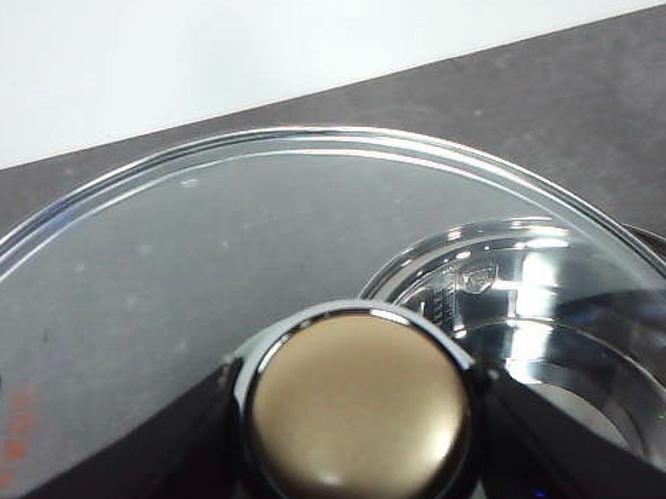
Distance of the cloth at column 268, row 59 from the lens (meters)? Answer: not in frame
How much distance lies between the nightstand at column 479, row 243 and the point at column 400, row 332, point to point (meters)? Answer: not in view
